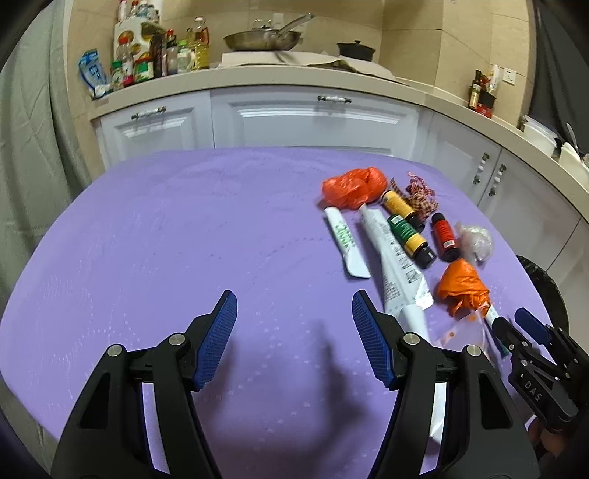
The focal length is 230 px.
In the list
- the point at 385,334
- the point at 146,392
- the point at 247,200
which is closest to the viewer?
the point at 385,334

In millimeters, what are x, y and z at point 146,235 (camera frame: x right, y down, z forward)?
(-177, -4, 228)

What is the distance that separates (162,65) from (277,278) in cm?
79.1

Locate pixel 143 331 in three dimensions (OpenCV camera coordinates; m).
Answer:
(-0.125, 0.076, 0.145)

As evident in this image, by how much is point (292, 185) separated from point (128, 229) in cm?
23.5

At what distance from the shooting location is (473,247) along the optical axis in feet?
0.618

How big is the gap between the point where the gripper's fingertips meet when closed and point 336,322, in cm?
6.0

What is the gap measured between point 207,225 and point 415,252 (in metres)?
0.232

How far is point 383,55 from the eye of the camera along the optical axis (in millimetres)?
953

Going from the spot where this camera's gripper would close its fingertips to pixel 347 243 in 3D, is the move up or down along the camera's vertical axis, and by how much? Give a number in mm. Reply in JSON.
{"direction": "up", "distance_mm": 30}

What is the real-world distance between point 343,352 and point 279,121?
702mm

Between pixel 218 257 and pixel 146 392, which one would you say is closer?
pixel 146 392

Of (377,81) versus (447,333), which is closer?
(447,333)

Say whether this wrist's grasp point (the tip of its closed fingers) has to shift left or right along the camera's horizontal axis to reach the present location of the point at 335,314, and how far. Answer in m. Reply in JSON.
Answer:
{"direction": "right", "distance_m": 0.032}

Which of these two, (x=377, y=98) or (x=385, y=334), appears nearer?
(x=385, y=334)

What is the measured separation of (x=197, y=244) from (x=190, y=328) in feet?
0.513

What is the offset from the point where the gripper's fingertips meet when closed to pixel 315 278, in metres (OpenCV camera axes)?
(0.018, 0.001, 0.071)

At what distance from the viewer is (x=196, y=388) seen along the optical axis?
0.059 metres

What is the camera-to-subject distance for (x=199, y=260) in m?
0.208

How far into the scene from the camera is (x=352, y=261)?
0.676ft

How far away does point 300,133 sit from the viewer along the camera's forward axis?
0.714m

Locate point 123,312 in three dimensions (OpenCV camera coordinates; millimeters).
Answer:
(-155, 66, 153)

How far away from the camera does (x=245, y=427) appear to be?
0.105 metres

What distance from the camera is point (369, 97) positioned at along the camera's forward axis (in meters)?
0.667

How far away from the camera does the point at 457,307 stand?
16.4cm

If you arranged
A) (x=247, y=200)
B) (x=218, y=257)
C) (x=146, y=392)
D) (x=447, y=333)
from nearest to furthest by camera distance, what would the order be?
(x=146, y=392) < (x=447, y=333) < (x=218, y=257) < (x=247, y=200)

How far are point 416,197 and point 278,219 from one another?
0.591 feet
